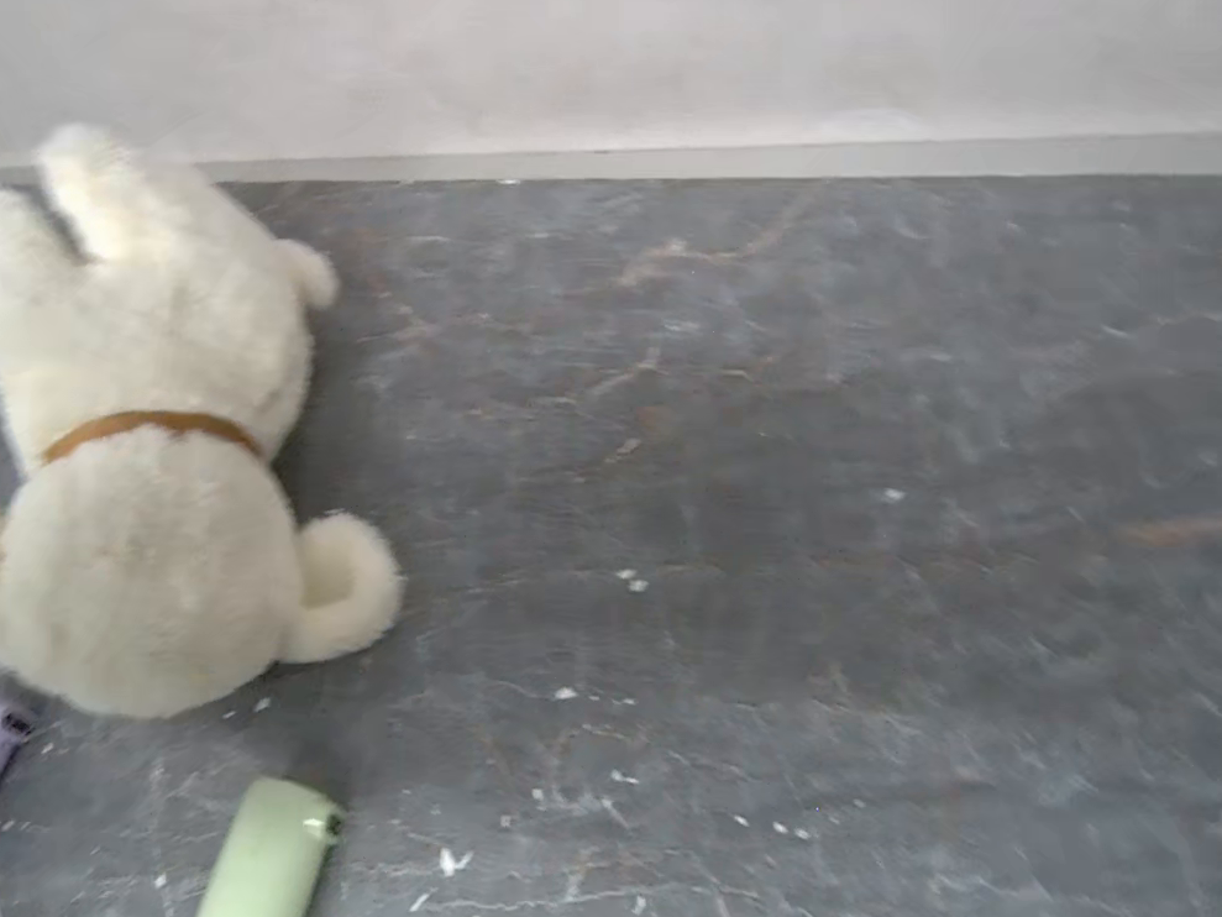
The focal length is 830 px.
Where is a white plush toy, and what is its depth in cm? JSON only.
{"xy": [143, 582], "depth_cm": 30.0}
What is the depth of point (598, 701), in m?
0.326
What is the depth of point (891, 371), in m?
0.350
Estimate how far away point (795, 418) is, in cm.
35.3
